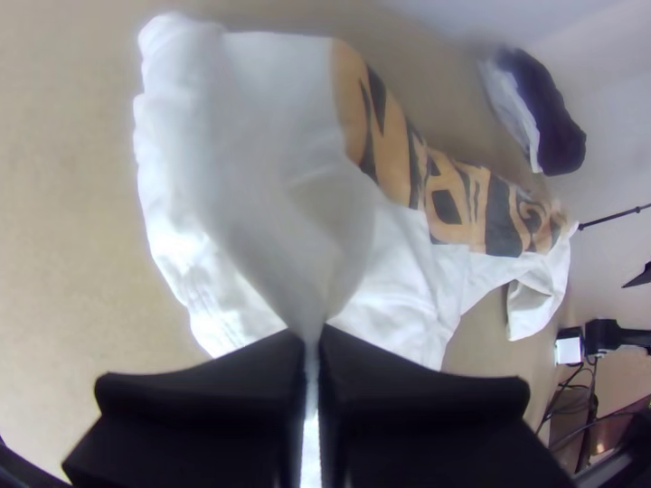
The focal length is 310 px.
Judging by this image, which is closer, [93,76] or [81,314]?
[81,314]

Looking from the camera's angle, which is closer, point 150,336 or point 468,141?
point 150,336

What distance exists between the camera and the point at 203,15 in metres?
0.187

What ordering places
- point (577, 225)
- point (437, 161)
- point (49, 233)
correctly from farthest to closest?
point (577, 225), point (437, 161), point (49, 233)

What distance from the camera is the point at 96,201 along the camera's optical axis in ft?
0.409

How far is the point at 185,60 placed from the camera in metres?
0.132

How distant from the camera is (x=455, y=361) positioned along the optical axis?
258 mm

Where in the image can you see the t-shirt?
[404, 288]

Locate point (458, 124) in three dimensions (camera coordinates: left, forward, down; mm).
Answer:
(-189, 389, -169)

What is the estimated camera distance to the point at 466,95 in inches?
17.91

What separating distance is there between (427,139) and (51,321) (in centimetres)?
35.5

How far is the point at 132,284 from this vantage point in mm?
128

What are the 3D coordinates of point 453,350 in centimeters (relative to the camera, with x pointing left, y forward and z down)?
(-11.9, 25.9, 9.7)

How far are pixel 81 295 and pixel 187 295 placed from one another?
0.054m

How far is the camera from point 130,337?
0.122m

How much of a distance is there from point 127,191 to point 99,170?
2.1 centimetres

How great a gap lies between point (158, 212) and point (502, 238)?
0.916 ft

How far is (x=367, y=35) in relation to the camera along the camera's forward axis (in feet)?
1.036
